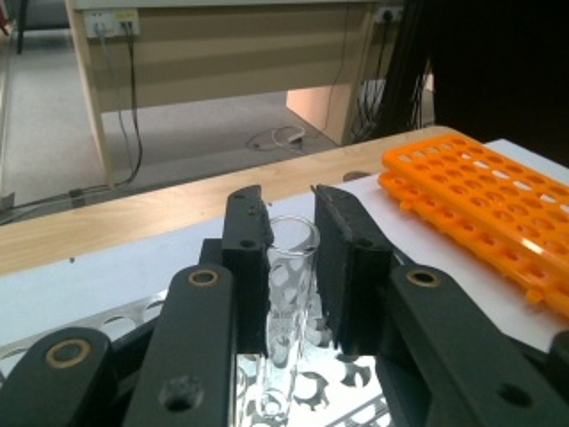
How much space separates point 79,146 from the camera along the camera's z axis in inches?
72.07

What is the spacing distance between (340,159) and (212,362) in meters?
0.510

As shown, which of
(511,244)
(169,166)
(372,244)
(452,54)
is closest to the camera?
(372,244)

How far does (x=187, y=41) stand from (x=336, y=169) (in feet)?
3.540

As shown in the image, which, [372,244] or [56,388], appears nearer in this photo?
[56,388]

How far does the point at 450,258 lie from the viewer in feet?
1.227

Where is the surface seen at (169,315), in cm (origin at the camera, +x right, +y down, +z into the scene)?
(-1.9, 1.7, 6.2)

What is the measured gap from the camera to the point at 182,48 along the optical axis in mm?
1354

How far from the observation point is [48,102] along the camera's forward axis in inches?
88.54

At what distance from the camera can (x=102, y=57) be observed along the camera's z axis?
126.9cm

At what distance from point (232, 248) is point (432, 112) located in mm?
1701

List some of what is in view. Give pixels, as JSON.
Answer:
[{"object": "clear glass tube", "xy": [290, 301]}]

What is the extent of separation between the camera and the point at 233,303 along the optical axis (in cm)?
7.2

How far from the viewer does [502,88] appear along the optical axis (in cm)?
121.5

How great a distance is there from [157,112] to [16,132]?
0.748m

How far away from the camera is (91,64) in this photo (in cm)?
126.9

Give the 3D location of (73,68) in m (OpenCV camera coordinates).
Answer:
(-1.596, -1.100, 2.778)

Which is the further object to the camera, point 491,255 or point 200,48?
point 200,48
